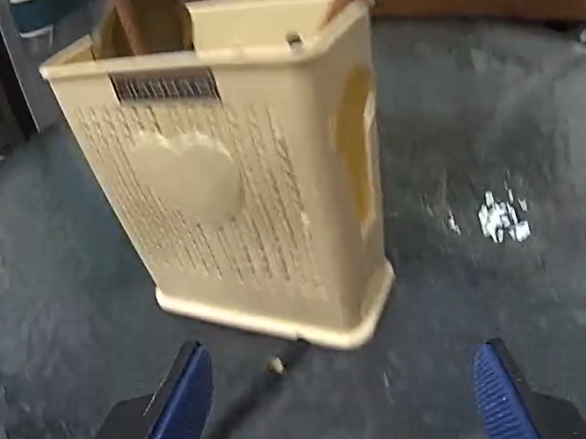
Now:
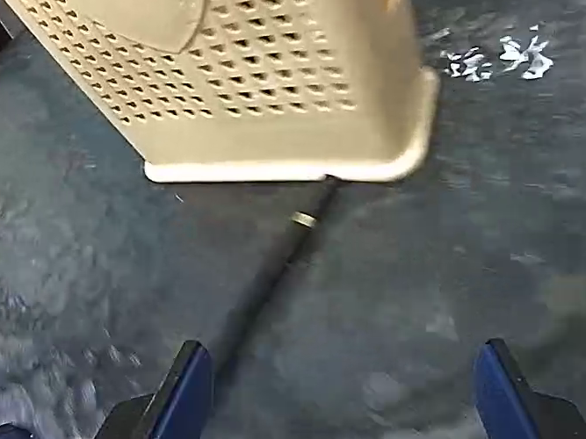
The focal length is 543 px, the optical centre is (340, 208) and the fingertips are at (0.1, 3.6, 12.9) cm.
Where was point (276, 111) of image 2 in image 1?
[271, 285]
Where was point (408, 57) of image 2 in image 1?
[374, 257]
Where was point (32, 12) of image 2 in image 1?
[101, 163]
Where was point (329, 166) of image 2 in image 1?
[302, 330]
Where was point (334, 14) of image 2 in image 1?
[324, 234]
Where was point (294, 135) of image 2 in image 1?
[281, 304]
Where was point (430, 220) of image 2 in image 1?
[370, 382]
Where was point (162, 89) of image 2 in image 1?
[189, 249]
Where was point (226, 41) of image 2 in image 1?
[245, 231]
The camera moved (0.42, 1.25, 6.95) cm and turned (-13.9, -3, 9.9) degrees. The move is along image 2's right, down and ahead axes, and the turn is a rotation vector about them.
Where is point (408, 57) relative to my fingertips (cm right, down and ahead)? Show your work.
In image 1: (374, 257)
Lens distortion: too large to triangulate
Depth ≈ 19.2 cm
Right of the camera ≈ 2.5 cm
Down from the camera ≈ -5.5 cm
Offset = (right, down, depth) - fingertips = (2.5, -5.5, 19.2) - (0.1, 3.6, 12.9) = (2.4, -9.1, 6.3) cm
Is that point where the fingertips would close? no
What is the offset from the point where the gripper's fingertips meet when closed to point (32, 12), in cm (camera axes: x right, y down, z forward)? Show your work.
In image 1: (101, 163)
Lens distortion: too large to triangulate
Depth ≈ 16.7 cm
Right of the camera ≈ -11.3 cm
Down from the camera ≈ -7.2 cm
Offset = (right, down, depth) - fingertips = (-11.3, -7.2, 16.7) - (0.1, 3.6, 12.9) = (-11.4, -10.8, 3.8) cm
Is that point where the fingertips would close? no
